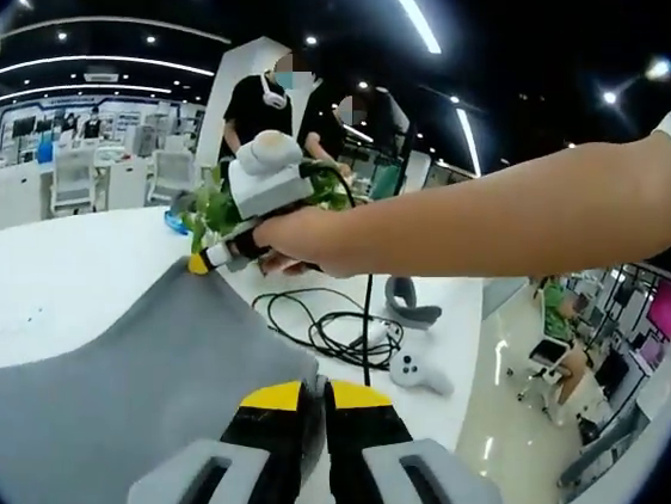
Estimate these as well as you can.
The scene depth at the white controller @ (418, 373) is 0.4 m.
In this image, the depth of the point at (500, 338) is roughly 2.4 m.
Relative to the camera, the point at (242, 282) sits at a depth of 0.6 m.
The segment joining the white controller @ (418, 373) and the point at (449, 80) has a length of 4.0 m.
The point at (250, 78) is at a depth of 1.1 m.
Measured from the camera, the point at (429, 93) is 3.4 m away.
